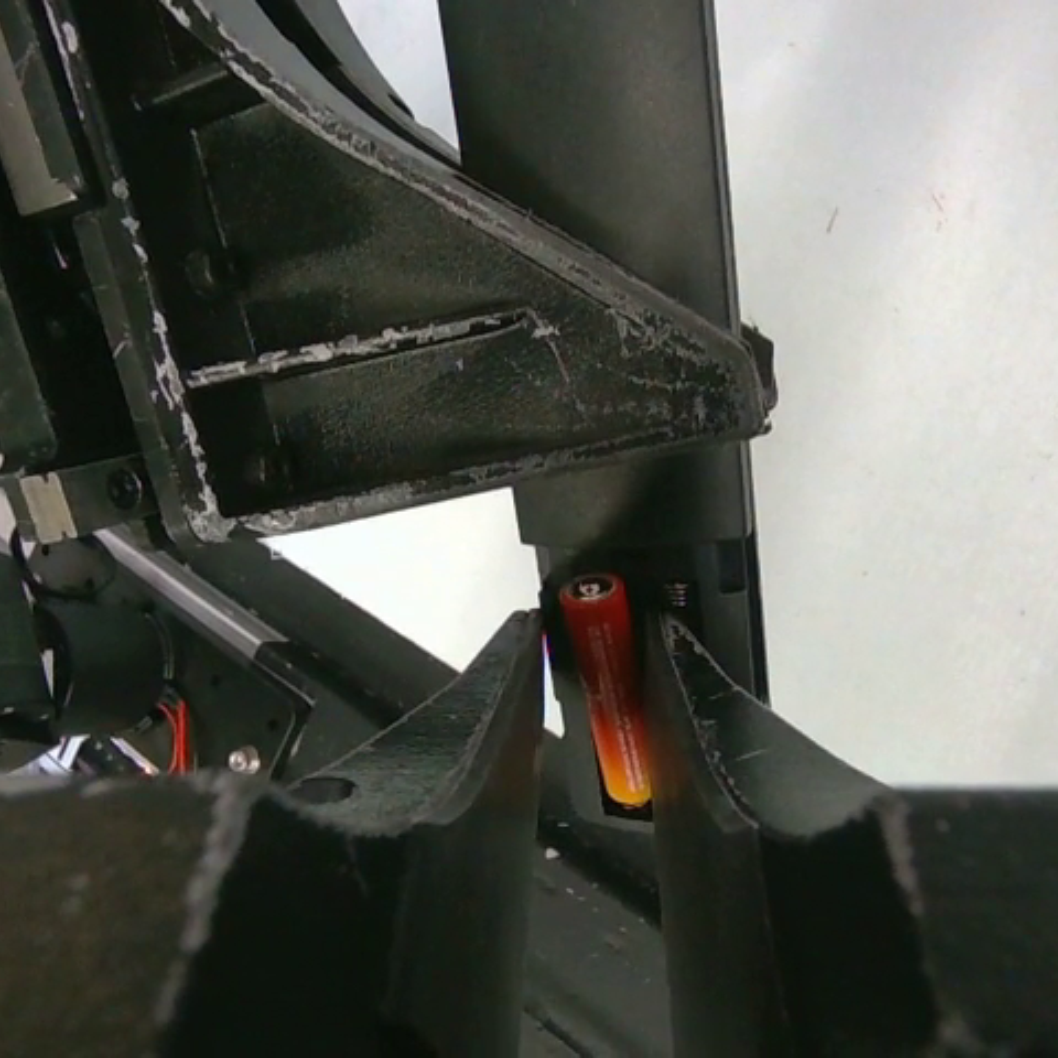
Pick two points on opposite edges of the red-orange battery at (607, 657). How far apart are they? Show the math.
Real size ≈ 3.9 cm
Endpoints: (588, 576), (642, 806)
Size in the image = √((642 − 588)² + (806 − 576)²) = 236 px
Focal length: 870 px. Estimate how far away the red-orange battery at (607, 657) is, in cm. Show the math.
Distance from the camera = focal length × real size ÷ size in the image = 870 × 3.9 ÷ 236 = 14.4 cm
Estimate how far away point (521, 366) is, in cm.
12.3
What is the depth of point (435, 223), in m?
0.12
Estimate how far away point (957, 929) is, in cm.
3.1
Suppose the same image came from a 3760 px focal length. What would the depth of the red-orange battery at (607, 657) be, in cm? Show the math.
Distance from the camera = focal length × real size ÷ size in the image = 3760 × 3.9 ÷ 236 = 62.1 cm
